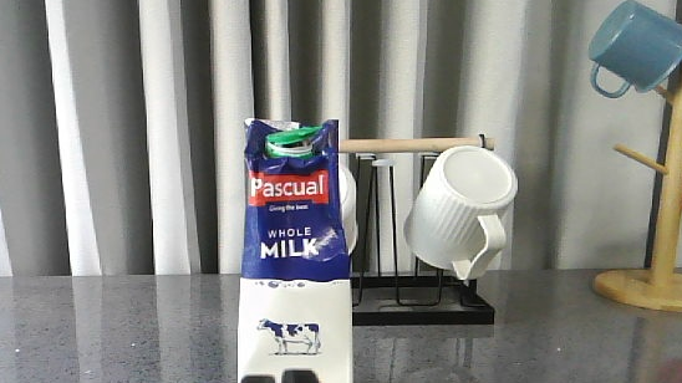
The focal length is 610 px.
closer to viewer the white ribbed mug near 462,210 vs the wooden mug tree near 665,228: The white ribbed mug.
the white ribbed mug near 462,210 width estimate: 8.3 centimeters.
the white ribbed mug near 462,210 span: 11.8 centimeters.
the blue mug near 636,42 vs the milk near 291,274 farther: The blue mug.
